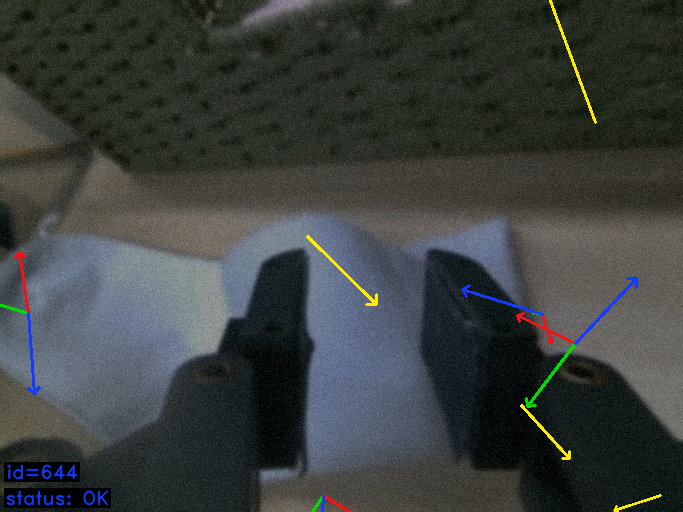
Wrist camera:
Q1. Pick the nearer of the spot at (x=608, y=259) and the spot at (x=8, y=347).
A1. spot at (x=608, y=259)

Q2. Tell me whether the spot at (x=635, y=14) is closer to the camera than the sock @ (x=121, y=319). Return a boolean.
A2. true

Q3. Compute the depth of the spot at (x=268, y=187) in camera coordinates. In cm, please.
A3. 23.9

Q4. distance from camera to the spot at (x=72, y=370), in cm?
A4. 22.8

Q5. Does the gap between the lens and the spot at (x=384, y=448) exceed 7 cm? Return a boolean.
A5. true

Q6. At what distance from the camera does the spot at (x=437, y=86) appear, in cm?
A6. 16.3

